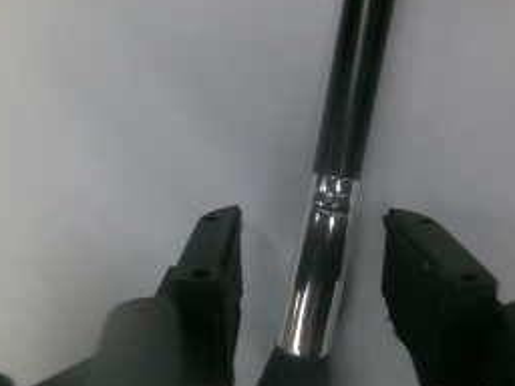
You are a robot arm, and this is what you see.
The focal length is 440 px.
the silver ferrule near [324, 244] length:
1.7 in
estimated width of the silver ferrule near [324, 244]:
0.4 in
